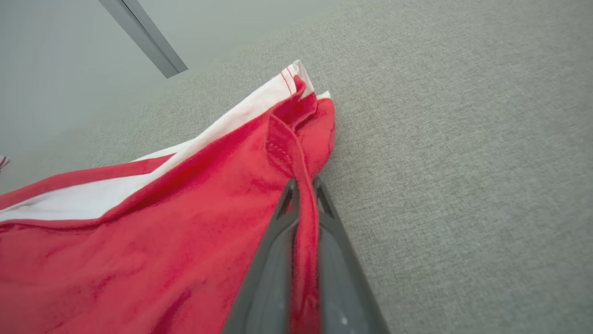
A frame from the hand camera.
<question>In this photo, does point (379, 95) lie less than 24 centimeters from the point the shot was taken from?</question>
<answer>Yes</answer>
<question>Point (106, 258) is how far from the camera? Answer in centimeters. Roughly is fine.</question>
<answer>15 centimeters</answer>
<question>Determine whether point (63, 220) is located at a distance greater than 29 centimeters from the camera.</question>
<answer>No</answer>
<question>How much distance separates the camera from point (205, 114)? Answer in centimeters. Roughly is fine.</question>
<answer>23 centimeters</answer>
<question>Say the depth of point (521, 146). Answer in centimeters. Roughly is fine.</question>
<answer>13 centimeters</answer>
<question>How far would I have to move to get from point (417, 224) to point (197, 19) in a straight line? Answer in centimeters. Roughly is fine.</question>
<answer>66 centimeters</answer>
